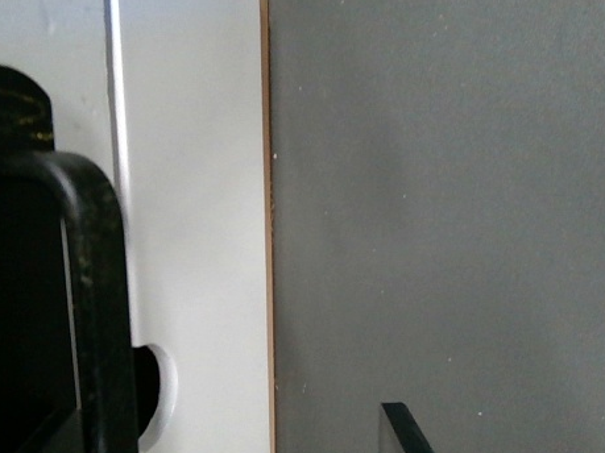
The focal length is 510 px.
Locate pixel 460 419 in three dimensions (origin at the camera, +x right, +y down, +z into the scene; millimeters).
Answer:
(77, 94, 251)

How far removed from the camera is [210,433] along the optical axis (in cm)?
21.2

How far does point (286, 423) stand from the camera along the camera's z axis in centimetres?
28.8

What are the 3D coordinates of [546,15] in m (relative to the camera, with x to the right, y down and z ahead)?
(0.099, -0.086, 0.218)

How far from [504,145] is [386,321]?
0.10 metres

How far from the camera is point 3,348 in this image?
119 mm

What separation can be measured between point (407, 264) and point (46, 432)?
0.17 metres

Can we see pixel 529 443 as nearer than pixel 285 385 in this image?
Yes

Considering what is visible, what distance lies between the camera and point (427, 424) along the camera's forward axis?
0.843 feet

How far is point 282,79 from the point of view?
0.26 metres

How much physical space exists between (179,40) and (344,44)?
0.09m

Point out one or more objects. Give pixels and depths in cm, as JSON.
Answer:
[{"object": "handle", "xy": [96, 319], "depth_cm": 11.3}]

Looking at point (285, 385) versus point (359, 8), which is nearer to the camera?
point (359, 8)

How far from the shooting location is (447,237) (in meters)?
0.24

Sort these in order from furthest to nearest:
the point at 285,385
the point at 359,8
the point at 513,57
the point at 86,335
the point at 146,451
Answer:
the point at 285,385
the point at 359,8
the point at 513,57
the point at 146,451
the point at 86,335

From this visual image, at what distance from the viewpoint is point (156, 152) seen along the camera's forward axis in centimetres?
17.4

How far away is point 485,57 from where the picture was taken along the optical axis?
0.23m

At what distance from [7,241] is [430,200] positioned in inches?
7.15
